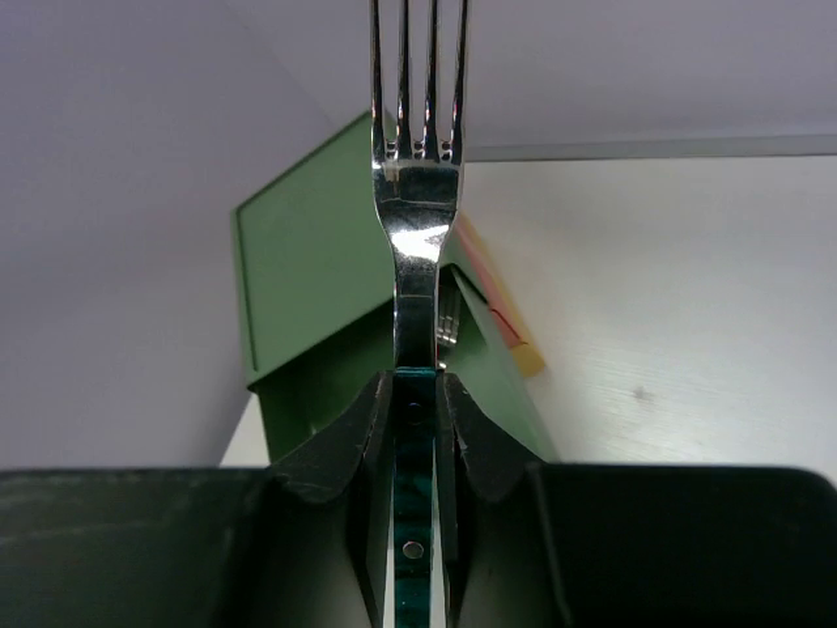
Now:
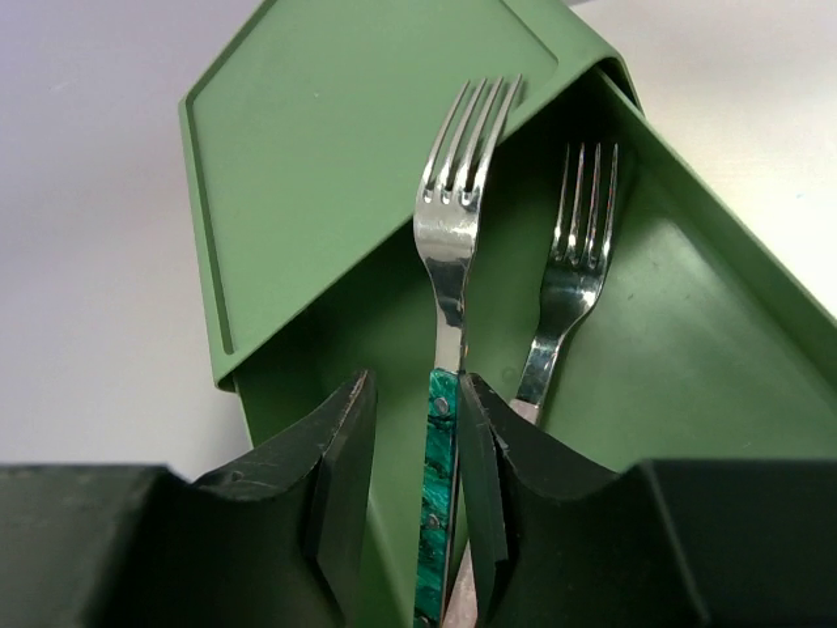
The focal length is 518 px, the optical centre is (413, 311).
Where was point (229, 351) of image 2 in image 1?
[256, 369]
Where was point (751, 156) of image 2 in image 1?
[580, 284]
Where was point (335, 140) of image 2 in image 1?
[328, 263]
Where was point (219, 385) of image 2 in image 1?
[248, 385]
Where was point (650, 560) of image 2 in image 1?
on the gripper
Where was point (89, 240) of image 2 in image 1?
[138, 276]
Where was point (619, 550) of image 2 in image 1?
on the gripper
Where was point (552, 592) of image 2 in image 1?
on the gripper
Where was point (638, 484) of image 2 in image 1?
on the gripper
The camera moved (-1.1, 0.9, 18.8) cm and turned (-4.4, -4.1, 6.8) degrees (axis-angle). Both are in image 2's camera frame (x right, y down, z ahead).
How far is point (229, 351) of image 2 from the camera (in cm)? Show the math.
In image 1: (256, 369)
Lens distortion: small
Corrected for the turn = (256, 369) rotated by (4.4, 4.1, -6.8) degrees = (302, 344)
Parallax in x = 302 - 229 = 73 px
Pixels from centre = 302 - 413 = -111 px
Depth = (focal length * move right - pixels from centre * move ahead) / parallax = (518 * (-1.1) - (-111) * 18.8) / 73 = (-569.8 - (-2086.8)) / 73 = 1517 / 73 = 20.8 cm
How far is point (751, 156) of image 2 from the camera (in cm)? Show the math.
In image 1: (580, 284)
Lens distortion: small
Corrected for the turn = (580, 284) rotated by (4.4, 4.1, -6.8) degrees = (617, 220)
Parallax in x = 617 - 751 = -134 px
Pixels from centre = 617 - 413 = 204 px
Depth = (focal length * move right - pixels from centre * move ahead) / parallax = (518 * (-1.1) - 204 * 18.8) / (-134) = (-569.8 - 3835.2) / (-134) = -4405 / (-134) = 32.9 cm
